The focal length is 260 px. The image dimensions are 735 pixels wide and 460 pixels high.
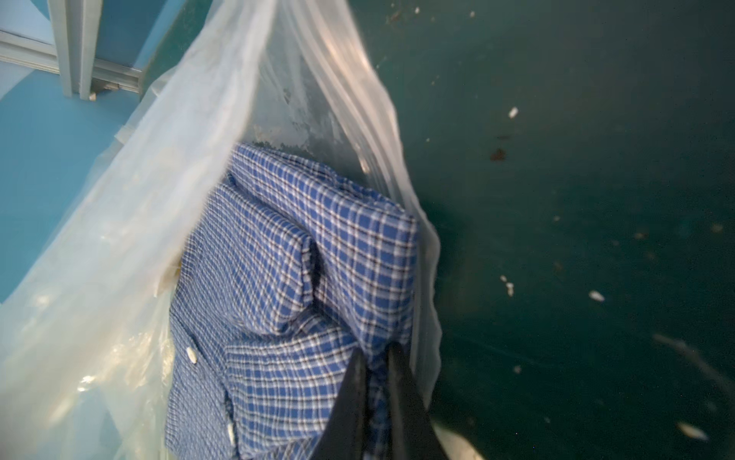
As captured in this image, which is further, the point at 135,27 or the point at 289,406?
the point at 135,27

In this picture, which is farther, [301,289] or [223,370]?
[223,370]

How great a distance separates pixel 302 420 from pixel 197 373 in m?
0.13

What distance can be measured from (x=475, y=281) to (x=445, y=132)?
0.148 ft

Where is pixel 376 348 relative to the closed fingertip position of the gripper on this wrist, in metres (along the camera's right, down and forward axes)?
(-0.001, -0.014, -0.012)

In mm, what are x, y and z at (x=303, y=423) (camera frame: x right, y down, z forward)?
(-24, 74, 103)

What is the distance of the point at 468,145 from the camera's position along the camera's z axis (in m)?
0.08

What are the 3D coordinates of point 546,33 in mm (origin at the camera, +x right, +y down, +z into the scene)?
(47, -46, 66)

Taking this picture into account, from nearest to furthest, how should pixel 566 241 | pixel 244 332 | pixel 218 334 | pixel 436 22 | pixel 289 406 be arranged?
pixel 566 241
pixel 436 22
pixel 289 406
pixel 244 332
pixel 218 334

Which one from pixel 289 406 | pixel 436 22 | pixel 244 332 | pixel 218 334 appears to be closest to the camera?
pixel 436 22

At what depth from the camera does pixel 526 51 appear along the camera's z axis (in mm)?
69

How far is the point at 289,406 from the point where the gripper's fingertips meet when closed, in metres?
0.04

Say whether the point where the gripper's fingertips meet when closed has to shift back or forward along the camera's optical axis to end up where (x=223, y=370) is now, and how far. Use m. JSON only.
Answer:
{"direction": "forward", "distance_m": 0.062}

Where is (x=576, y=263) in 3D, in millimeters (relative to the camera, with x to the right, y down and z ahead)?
(52, 9, 63)

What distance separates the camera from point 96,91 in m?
0.45

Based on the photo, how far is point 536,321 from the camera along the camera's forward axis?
69 mm

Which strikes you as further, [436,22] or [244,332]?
[244,332]

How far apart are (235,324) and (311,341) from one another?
6.9 centimetres

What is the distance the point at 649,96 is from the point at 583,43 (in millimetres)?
18

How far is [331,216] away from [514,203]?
5.9cm

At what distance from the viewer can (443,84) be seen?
0.275ft

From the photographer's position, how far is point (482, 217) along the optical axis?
0.08 metres

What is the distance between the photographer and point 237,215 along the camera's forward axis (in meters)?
0.14

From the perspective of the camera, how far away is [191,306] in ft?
0.64

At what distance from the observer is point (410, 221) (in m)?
0.08

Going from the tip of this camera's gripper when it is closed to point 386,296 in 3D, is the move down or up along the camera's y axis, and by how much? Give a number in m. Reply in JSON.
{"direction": "up", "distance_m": 0.029}

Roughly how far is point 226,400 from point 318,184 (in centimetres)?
13.9
